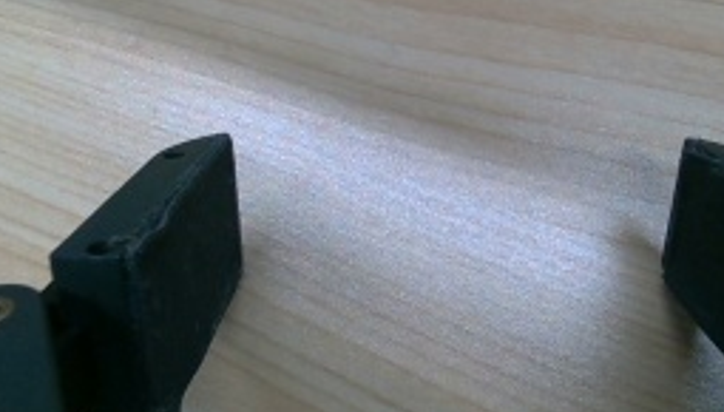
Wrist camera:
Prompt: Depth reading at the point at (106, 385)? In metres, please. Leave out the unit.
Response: 0.069

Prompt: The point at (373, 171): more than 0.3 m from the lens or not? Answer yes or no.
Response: no

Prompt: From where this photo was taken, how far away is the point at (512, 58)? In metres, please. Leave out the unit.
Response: 0.122

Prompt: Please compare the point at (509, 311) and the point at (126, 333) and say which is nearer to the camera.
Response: point at (126, 333)

